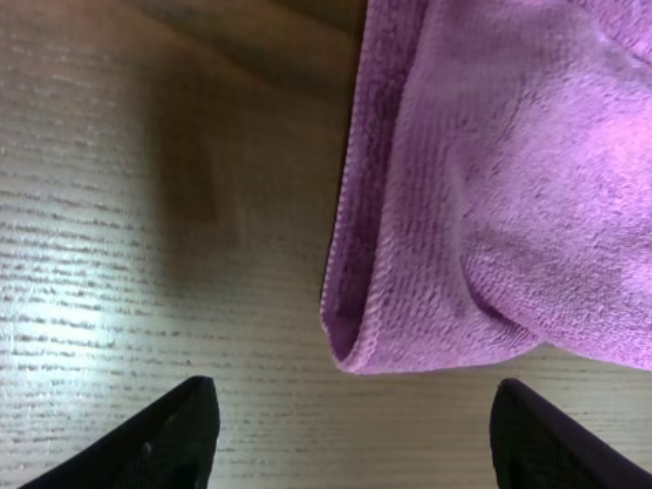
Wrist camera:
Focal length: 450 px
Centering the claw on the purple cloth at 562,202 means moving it 6.8 cm to the right and 2.1 cm up.
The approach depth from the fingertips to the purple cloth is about 6.3 cm.
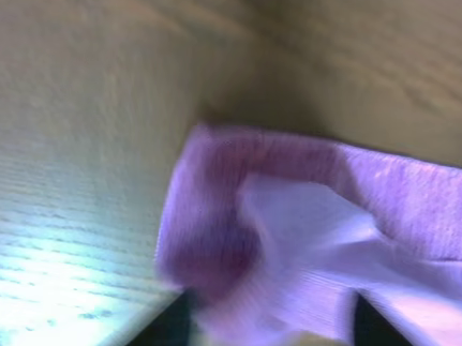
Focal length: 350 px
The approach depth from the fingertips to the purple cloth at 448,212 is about 17.9 cm.
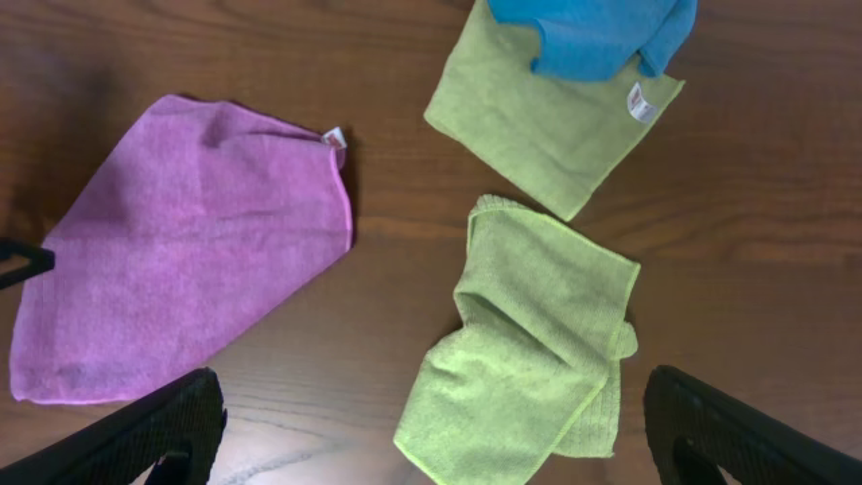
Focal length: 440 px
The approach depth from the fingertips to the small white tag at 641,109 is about 35.8 cm.
